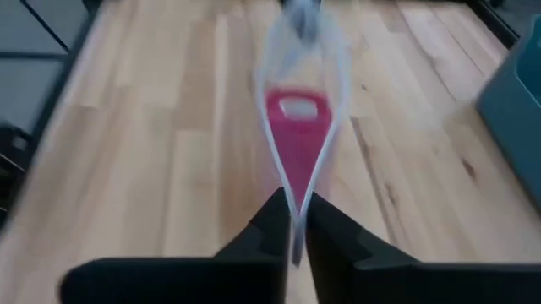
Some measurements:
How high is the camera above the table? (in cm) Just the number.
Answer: 26.5
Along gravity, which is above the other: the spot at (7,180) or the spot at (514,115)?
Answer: spot at (514,115)
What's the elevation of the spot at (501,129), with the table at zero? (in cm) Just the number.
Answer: 2.0
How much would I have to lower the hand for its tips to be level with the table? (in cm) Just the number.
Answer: 16.6
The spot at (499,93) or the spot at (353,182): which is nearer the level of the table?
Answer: spot at (353,182)
